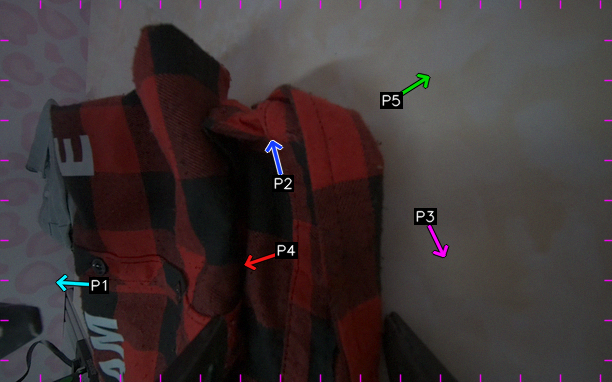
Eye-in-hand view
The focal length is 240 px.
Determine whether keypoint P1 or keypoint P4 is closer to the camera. In this photo, of keypoint P1 and keypoint P4, the one closer to the camera is keypoint P4.
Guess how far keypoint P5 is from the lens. The camera sees keypoint P5 at a depth of 9.2 cm.
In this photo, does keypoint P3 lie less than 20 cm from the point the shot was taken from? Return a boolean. true
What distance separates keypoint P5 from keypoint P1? As the crow flies, keypoint P5 to keypoint P1 is 85.0 cm.
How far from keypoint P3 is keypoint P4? The estimated distance from keypoint P3 to keypoint P4 is 8.5 cm.
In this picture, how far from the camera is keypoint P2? The depth of keypoint P2 is 9.5 cm.
